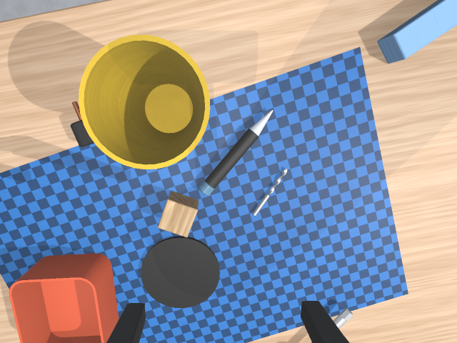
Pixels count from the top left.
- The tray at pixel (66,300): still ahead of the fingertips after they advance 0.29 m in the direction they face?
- no
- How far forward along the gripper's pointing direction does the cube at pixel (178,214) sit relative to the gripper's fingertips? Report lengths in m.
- approx. 0.115 m
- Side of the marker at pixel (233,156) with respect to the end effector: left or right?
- right
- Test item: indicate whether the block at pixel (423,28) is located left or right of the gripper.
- right
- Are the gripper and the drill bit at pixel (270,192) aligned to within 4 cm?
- no
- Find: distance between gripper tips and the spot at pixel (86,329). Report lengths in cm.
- approx. 25.2 cm
